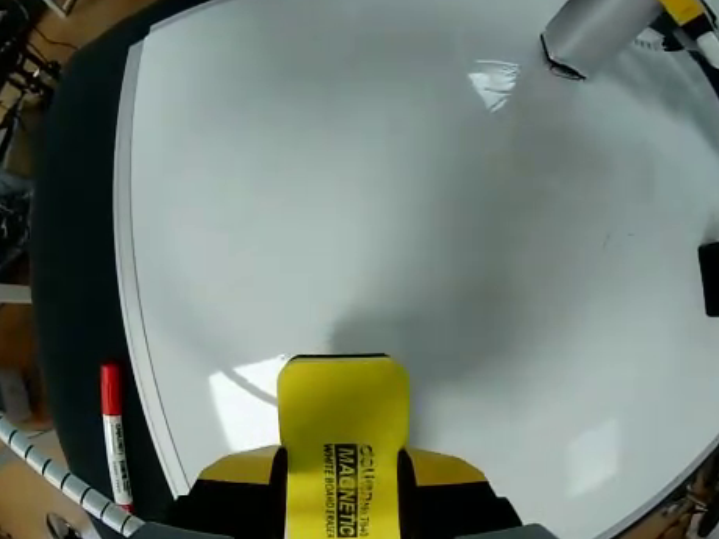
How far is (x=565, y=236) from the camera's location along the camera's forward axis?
19.4 centimetres

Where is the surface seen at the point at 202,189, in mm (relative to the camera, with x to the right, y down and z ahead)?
(-101, -54, 194)

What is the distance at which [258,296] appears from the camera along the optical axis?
0.607 ft

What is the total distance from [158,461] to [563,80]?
1.461 ft

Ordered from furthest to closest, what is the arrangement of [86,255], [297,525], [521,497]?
1. [86,255]
2. [521,497]
3. [297,525]

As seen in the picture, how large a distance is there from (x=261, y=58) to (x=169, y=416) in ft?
0.875

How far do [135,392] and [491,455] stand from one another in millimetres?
244

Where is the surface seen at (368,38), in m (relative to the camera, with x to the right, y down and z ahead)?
(0.009, -0.184, 0.213)

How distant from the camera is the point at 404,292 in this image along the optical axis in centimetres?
18.6

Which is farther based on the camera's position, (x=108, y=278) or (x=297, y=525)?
(x=108, y=278)

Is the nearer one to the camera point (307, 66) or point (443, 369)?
point (443, 369)

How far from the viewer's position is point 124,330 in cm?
18.3

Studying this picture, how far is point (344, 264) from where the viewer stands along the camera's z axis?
0.188 metres

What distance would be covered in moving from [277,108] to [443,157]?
4.51 inches

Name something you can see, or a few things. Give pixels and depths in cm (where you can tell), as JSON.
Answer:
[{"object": "eraser", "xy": [343, 466], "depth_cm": 9.8}, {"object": "probe", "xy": [600, 21]}, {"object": "marker", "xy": [113, 427], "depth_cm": 16.7}, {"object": "board", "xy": [460, 208], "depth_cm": 19.4}]

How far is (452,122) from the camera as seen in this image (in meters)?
0.203

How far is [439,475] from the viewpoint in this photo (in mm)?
78

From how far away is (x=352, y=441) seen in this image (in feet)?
0.329
